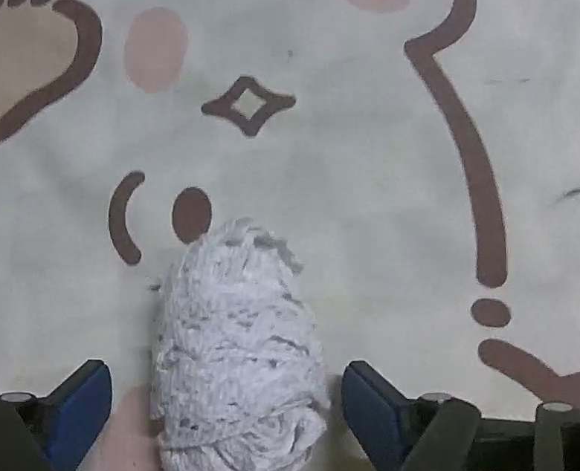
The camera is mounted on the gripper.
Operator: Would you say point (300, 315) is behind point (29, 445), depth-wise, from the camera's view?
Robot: yes
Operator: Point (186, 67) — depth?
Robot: 226 mm
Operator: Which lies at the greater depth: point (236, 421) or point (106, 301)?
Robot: point (106, 301)
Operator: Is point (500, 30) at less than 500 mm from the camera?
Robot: yes
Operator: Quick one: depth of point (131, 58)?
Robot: 227 mm
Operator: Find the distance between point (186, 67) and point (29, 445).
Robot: 181 mm
